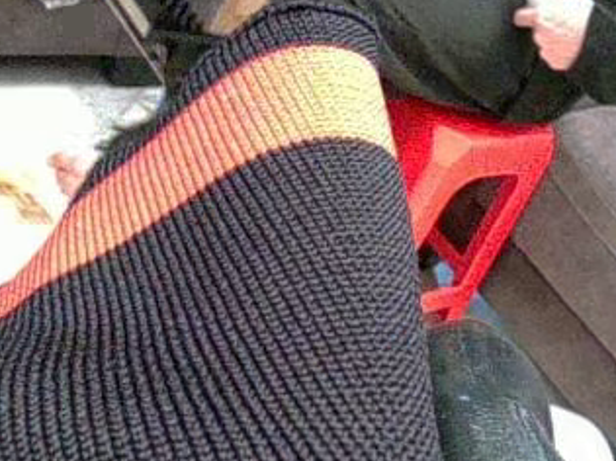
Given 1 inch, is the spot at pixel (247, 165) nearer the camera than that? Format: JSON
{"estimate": false}
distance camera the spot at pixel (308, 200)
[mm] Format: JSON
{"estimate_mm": 72}
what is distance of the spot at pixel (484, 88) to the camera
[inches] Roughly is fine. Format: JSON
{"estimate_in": 39}
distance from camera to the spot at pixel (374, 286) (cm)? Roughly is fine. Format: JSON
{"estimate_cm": 7}
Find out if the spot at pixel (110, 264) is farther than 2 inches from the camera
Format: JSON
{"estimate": true}
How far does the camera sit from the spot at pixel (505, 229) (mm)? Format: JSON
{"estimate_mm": 1263}
